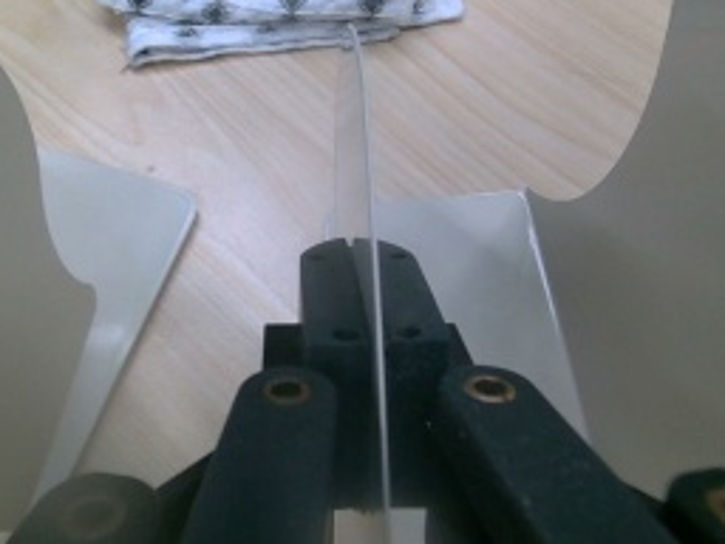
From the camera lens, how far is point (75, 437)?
0.692 feet

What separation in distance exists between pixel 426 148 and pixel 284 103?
66mm

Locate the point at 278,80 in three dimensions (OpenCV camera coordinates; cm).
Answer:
(-3.8, -8.7, 27.6)

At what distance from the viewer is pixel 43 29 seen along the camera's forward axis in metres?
0.276

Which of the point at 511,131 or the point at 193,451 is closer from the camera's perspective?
the point at 193,451

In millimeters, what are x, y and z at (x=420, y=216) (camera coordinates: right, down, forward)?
(23, -23, 256)

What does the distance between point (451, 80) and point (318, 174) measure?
0.078m

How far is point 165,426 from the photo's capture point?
218 millimetres

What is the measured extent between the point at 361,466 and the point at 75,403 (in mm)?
173

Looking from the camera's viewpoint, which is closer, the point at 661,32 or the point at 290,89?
the point at 290,89

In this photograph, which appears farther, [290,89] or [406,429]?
[290,89]

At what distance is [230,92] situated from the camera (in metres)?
0.272

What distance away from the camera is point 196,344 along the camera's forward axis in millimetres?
230

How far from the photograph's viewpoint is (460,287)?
24.6 centimetres

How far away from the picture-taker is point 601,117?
0.282 m

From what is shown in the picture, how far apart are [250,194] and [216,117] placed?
42 millimetres

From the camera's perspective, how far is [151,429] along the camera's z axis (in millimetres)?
218

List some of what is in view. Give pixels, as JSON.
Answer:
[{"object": "thin upright plate", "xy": [361, 168]}]
